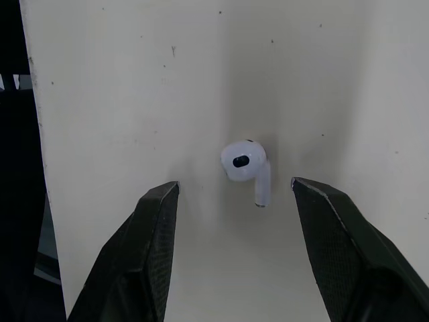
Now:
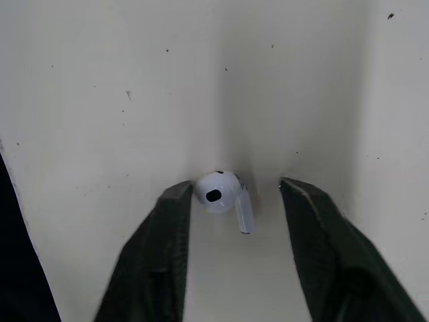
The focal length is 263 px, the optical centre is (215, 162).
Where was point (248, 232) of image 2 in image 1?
[263, 205]
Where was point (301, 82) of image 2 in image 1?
[341, 67]
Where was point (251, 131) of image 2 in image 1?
[284, 107]
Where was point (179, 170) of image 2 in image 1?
[208, 135]
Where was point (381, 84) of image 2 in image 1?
[414, 82]
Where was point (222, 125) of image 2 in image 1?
[258, 97]
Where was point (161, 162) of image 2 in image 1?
[192, 125]
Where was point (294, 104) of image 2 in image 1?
[330, 88]
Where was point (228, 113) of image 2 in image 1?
[265, 86]
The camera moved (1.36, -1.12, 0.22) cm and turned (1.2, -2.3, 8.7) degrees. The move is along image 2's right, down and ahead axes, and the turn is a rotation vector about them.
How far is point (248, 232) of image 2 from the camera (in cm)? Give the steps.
In image 1: (263, 205)
Lens distortion: small
Without the rotation = (263, 205) rotated by (-1.2, 2.3, -8.7) degrees = (281, 202)
Parallax in x = 281 - 248 = 33 px
Pixels from centre = 281 - 215 = 66 px
Depth = (focal length · move right - pixels from centre · move ahead) / parallax = (263 · 1.36 - 66 · 0.22) / 33 = (357.68 - 14.52) / 33 = 343.16 / 33 = 10.4 cm
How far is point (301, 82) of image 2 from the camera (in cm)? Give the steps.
In image 1: (341, 67)
Lens distortion: small
Without the rotation = (341, 67) rotated by (-1.2, 2.3, -8.7) degrees = (337, 53)
Parallax in x = 337 - 301 = 36 px
Pixels from centre = 337 - 215 = 122 px
Depth = (focal length · move right - pixels from centre · move ahead) / parallax = (263 · 1.36 - 122 · 0.22) / 36 = (357.68 - 26.84) / 36 = 330.84 / 36 = 9.2 cm
